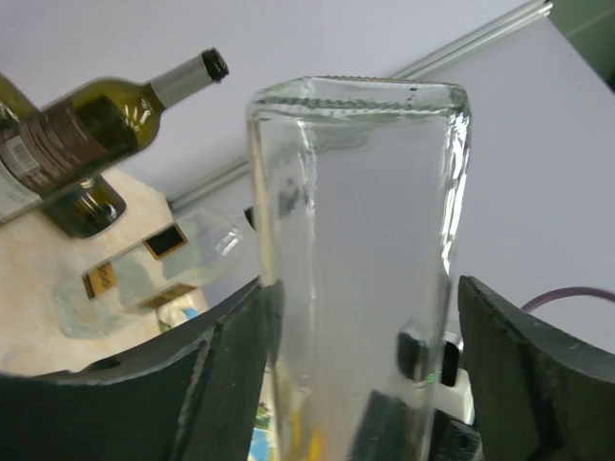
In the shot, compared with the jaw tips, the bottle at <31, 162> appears higher.
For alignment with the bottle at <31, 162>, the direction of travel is left.
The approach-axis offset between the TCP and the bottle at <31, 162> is 200 mm.
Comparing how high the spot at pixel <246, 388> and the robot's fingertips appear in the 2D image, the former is lower.
